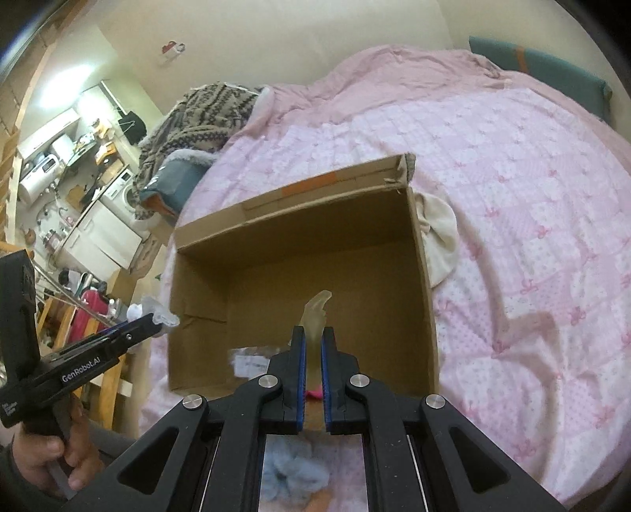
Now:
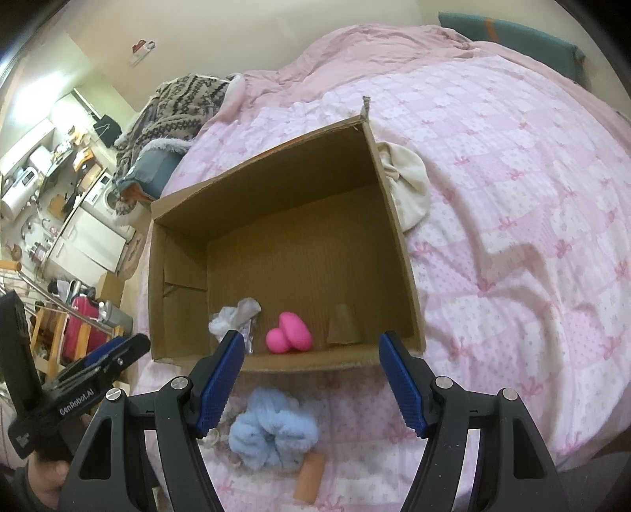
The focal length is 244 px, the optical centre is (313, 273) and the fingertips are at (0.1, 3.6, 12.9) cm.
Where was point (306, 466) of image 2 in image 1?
[313, 502]
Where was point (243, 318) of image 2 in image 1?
[263, 358]
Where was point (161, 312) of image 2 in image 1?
[180, 343]
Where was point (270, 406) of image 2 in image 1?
[286, 450]
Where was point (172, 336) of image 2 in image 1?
[189, 367]
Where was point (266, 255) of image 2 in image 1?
[291, 297]
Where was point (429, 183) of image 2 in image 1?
[458, 237]
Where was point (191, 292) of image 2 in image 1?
[211, 324]
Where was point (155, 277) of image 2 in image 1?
[176, 308]
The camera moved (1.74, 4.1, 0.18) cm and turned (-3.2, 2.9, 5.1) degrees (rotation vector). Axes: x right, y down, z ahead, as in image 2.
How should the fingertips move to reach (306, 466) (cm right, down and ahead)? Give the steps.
In image 1: (313, 502)
Lens distortion: too large to triangulate
Depth by eye ~ 16.9 cm
Right of the camera ~ -0.6 cm
Down from the camera ~ 17.6 cm
From the fingertips = (right, down, depth) - fingertips = (-0.6, 17.6, 16.9) - (0.1, 3.6, 12.9) = (-0.7, 14.0, 4.0) cm
If I closed now, would that point be between the fingertips? no
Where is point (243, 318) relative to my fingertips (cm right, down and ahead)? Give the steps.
In image 1: (263, 358)
Lens distortion: too large to triangulate
Depth by eye ~ 27.8 cm
Right of the camera ~ -8.4 cm
Down from the camera ~ 5.4 cm
From the fingertips = (right, down, depth) - fingertips = (-8.4, 5.4, 27.8) - (0.1, 3.6, 12.9) = (-8.5, 1.8, 14.9) cm
If I closed now, would that point be between the fingertips? no
